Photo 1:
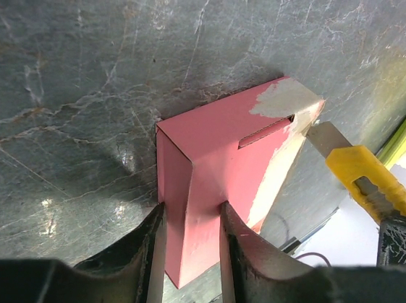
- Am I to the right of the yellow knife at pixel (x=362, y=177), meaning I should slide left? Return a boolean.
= false
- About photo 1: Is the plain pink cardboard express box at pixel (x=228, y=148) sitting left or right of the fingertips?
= right
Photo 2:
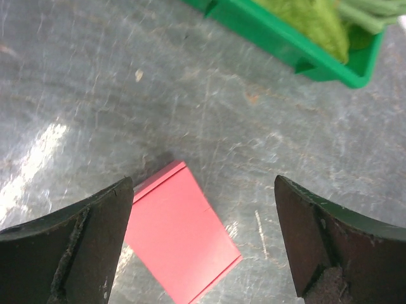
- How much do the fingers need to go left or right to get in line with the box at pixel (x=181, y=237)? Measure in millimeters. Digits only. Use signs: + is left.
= 22
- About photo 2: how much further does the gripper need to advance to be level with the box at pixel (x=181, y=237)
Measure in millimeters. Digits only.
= 9
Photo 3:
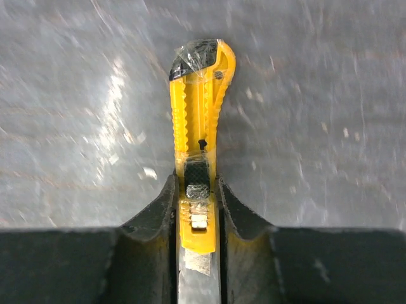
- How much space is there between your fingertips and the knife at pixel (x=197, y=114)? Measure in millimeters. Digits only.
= 44
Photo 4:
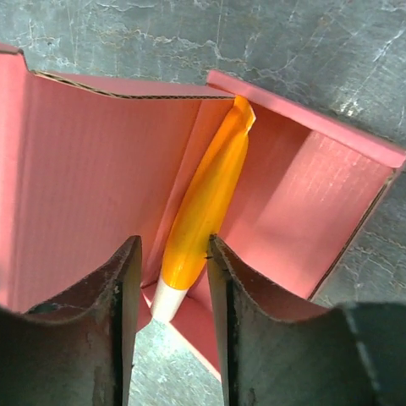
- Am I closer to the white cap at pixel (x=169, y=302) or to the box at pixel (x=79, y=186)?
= white cap
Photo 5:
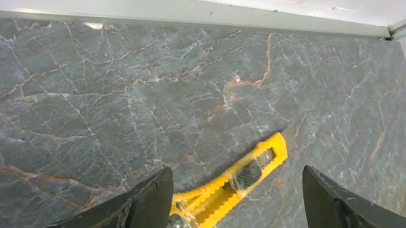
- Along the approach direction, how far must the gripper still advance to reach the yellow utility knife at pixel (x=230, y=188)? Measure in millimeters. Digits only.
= 20
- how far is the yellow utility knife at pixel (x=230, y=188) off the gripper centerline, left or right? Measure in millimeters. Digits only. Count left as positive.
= 4
